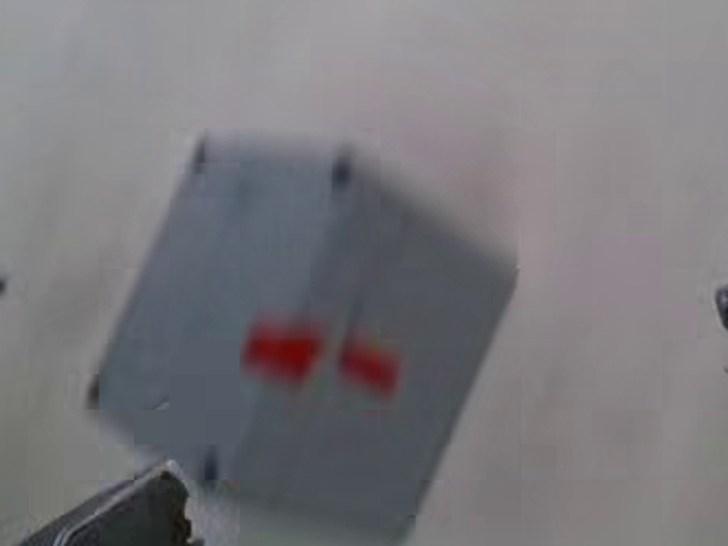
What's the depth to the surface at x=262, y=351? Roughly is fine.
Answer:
Around 0.17 m.
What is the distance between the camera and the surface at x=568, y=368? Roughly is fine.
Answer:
0.18 m from the camera.
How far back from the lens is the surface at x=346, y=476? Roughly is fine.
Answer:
About 0.18 m.
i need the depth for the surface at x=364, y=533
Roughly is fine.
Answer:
Around 0.18 m.
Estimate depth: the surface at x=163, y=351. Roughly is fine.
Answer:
0.19 m, roughly.
